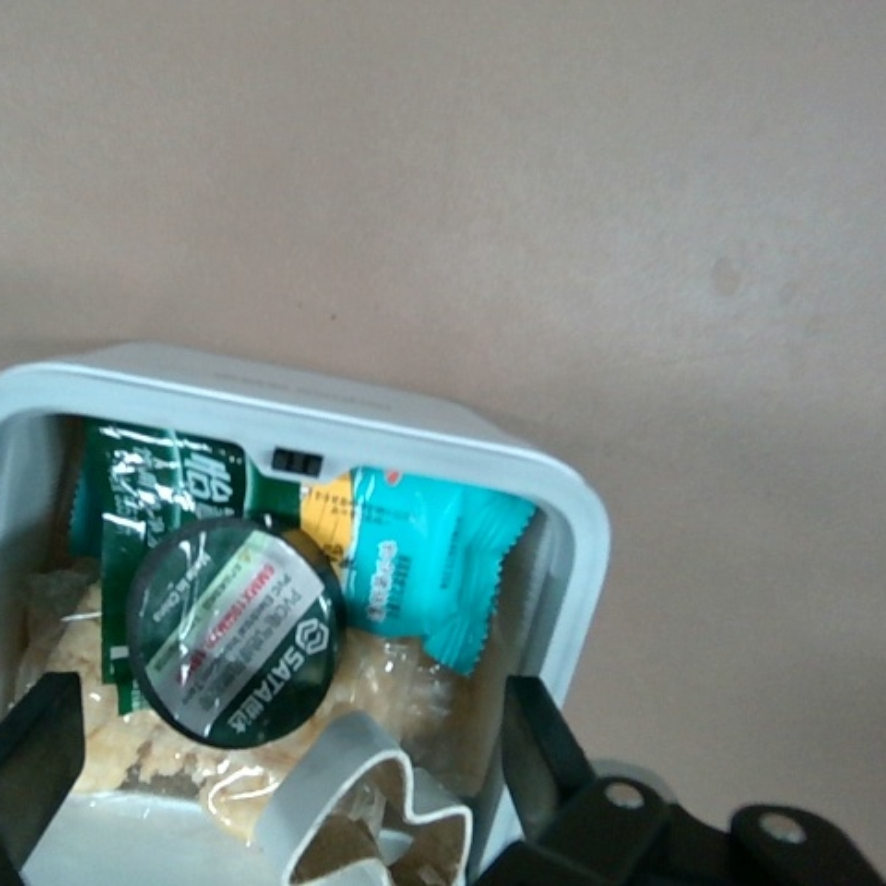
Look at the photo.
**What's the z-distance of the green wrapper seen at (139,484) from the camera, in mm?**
About 174 millimetres from the camera.

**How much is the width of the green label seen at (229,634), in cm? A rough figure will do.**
Close to 5 centimetres.

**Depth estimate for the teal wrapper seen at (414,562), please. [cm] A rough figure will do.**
Depth: 17 centimetres.

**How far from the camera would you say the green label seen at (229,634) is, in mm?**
The camera is 166 millimetres from the green label seen at (229,634).

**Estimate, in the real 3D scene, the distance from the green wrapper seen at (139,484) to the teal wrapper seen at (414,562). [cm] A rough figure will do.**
I'd say 7 centimetres.

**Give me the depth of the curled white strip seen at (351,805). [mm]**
The camera is 182 millimetres from the curled white strip seen at (351,805).

